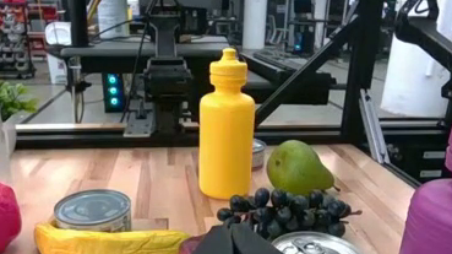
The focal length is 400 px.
True or false: from the camera, it is false that the green pear is left of the yellow squeeze bottle at pixel 228,104?
Answer:
true
To push the green pear away from the yellow squeeze bottle at pixel 228,104, should I put my hand on the left or right side of the green pear, as seen from the camera?
Answer:
left
